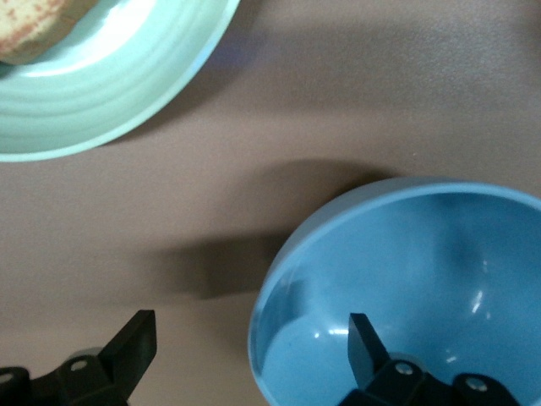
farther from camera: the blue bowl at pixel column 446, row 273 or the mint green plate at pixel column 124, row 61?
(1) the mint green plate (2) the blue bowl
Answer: 2
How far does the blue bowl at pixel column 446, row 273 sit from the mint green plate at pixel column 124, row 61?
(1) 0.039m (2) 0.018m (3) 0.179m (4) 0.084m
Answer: 3
